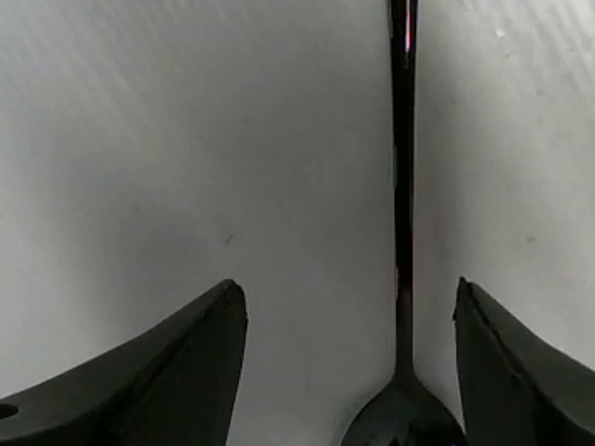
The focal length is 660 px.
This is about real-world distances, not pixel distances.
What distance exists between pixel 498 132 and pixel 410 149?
2.0 centimetres

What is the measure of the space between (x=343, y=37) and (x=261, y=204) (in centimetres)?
4.3

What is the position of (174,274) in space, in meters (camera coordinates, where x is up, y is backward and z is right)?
(-0.013, -0.169, -0.030)

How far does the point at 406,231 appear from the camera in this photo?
0.155 metres

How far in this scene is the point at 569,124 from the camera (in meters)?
0.139

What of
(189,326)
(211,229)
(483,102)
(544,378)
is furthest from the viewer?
(211,229)

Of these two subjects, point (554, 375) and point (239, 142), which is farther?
point (239, 142)

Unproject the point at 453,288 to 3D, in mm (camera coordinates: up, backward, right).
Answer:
(-16, -159, 39)

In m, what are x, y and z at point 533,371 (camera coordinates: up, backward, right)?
(-0.021, -0.088, 0.033)

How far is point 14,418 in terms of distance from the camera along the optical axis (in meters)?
0.075

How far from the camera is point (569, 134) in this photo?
14.0 cm

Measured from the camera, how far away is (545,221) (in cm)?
14.9

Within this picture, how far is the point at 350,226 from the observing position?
0.513ft

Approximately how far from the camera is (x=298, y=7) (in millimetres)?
138

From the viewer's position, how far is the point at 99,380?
91 mm

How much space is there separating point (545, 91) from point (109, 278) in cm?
11.5

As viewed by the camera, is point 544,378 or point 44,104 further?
point 44,104

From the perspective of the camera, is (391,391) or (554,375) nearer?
(554,375)

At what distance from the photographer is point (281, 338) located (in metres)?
0.172

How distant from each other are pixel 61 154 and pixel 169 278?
0.127ft

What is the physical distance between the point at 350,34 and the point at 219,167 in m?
0.043

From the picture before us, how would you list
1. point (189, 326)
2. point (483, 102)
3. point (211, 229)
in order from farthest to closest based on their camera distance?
point (211, 229)
point (483, 102)
point (189, 326)

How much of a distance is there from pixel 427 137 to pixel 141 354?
7.9cm
